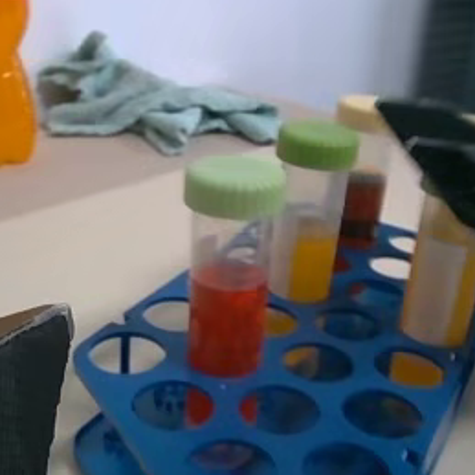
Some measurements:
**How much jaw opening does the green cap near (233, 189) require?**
I'd put it at 3.2 cm.

